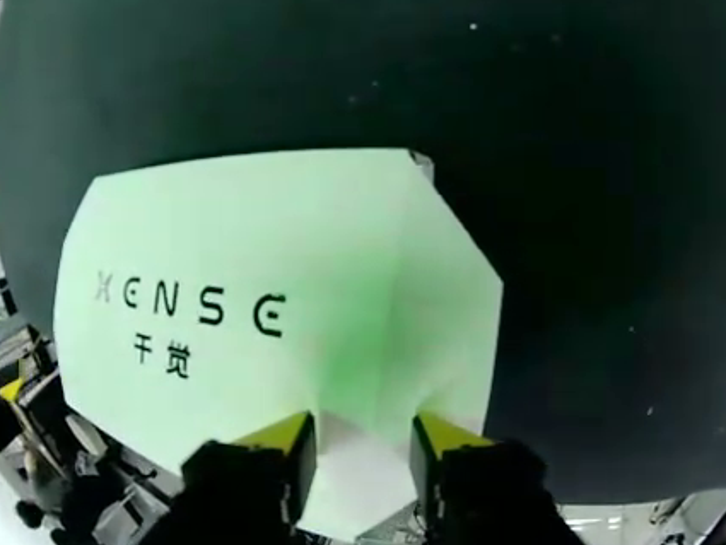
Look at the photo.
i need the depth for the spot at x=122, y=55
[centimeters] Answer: 18.2
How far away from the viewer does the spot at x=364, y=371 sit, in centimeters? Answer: 10.8
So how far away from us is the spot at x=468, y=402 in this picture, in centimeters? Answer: 11.3
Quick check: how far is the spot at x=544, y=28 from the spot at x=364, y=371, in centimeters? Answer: 15.9
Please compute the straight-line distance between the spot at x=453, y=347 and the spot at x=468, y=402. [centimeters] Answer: 2.1
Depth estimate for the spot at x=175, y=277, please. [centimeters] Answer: 13.6
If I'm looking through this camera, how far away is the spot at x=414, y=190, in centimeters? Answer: 11.5
